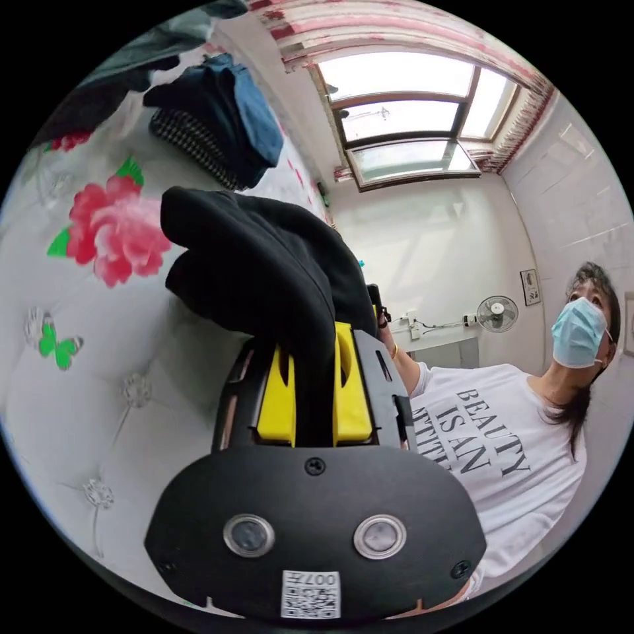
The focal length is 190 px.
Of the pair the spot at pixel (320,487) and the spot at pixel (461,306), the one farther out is the spot at pixel (461,306).
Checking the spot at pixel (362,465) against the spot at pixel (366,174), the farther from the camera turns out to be the spot at pixel (366,174).
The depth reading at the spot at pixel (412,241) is 236 centimeters.
